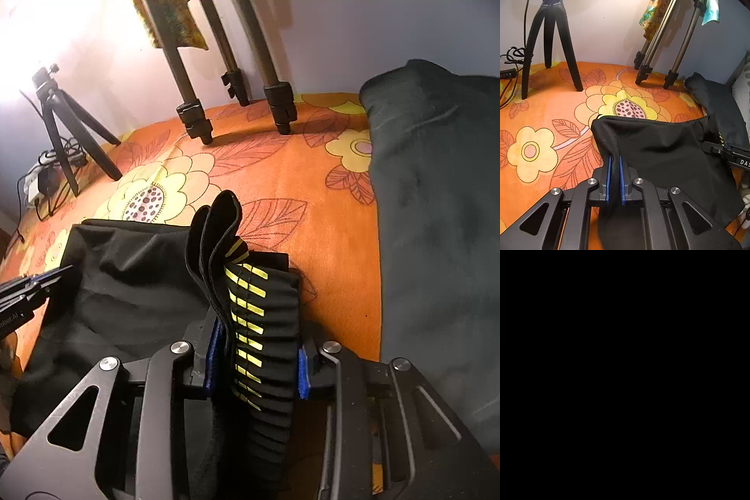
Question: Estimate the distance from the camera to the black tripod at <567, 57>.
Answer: ~6 inches

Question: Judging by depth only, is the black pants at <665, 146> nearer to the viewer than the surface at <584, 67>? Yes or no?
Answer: yes

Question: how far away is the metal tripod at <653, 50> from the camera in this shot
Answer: ~8 inches

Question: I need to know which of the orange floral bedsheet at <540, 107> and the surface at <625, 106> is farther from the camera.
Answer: the surface at <625, 106>

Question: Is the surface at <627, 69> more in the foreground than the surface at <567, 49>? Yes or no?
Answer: no

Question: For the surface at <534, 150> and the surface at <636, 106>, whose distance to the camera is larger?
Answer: the surface at <636, 106>

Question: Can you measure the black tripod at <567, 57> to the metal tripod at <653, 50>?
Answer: ~6 inches

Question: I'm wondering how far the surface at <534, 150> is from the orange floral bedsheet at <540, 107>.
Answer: ~3 inches

